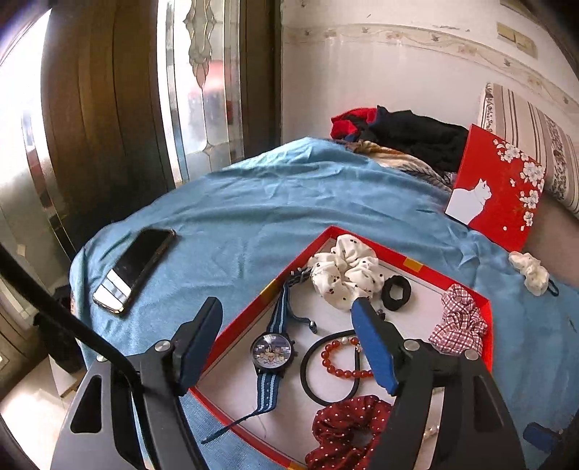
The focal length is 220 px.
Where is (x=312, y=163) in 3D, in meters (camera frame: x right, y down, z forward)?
(0.061, -0.198, 0.535)

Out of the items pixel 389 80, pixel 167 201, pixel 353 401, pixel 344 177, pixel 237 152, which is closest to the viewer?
pixel 353 401

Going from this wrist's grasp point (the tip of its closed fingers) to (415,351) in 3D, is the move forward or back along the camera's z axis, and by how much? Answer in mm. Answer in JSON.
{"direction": "back", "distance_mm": 65}

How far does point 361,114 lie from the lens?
27.96 inches

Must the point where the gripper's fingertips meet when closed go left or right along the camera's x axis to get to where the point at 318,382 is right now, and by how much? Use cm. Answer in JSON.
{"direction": "right", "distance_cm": 2.7}

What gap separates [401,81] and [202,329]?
0.923m

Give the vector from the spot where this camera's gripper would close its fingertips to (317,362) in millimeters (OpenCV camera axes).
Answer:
(28, 76, 51)

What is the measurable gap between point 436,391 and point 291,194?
40.4 cm

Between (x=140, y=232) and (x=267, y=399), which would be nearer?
(x=267, y=399)

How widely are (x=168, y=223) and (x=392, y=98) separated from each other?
2.750 feet

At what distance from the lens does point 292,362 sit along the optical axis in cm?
18.1

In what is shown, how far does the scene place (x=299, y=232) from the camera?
334 mm

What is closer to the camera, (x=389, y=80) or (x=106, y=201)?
(x=106, y=201)

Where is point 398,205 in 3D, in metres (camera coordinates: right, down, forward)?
(0.233, -0.076, 0.421)

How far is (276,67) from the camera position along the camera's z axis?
0.794 metres

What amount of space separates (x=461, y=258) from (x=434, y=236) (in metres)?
0.069

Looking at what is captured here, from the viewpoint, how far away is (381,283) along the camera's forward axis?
23.3 cm

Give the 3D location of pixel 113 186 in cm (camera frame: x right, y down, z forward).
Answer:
(-57.8, -18.5, 54.9)

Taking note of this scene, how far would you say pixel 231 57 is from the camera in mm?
642

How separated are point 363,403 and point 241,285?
183 millimetres

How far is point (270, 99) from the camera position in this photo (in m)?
0.887

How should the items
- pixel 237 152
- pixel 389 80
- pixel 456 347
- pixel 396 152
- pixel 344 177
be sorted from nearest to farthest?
pixel 456 347
pixel 344 177
pixel 396 152
pixel 389 80
pixel 237 152

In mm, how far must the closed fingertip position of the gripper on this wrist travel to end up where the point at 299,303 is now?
107

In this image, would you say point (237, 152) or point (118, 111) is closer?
point (118, 111)

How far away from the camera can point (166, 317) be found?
0.212 metres

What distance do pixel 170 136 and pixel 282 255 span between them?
67.3cm

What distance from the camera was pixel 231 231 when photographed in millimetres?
331
